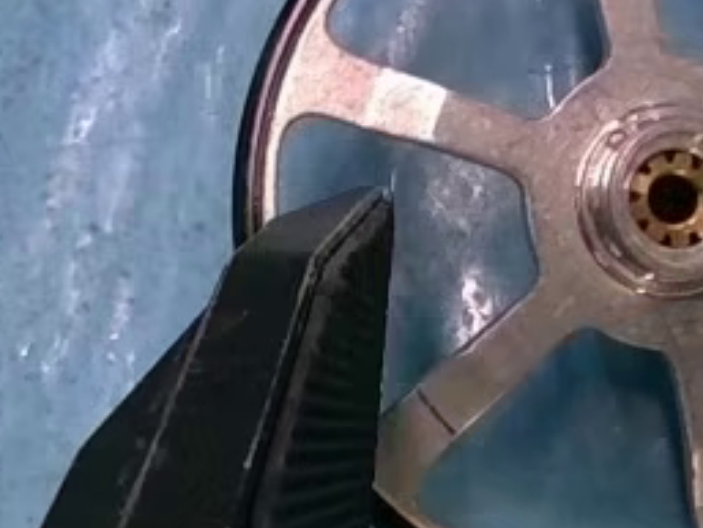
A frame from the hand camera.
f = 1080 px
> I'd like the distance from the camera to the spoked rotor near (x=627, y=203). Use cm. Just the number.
9.5
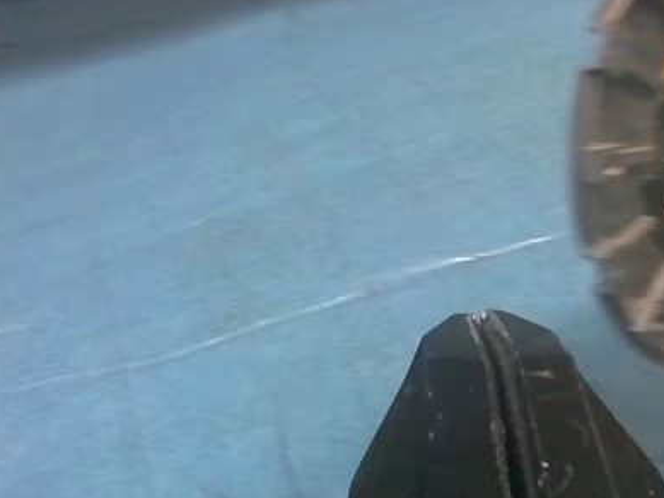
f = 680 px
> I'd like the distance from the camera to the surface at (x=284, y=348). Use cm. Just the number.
20.1
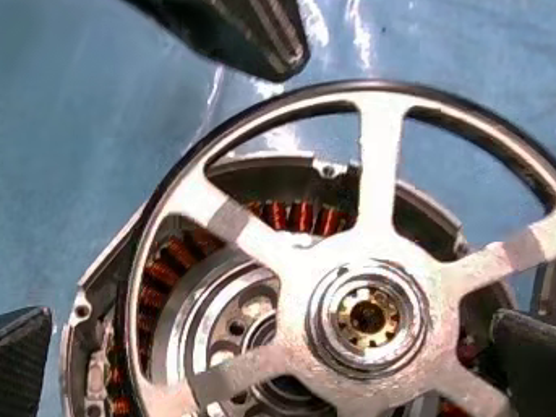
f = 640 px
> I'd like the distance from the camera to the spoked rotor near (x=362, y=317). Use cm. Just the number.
11.0
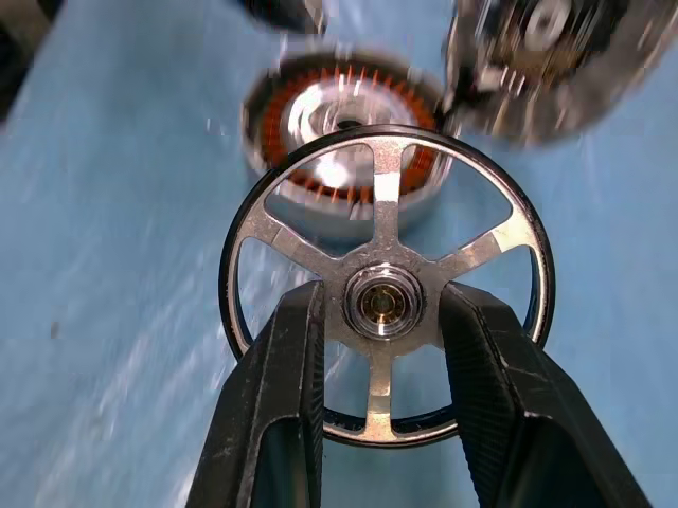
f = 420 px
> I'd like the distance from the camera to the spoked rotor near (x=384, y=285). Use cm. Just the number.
9.5
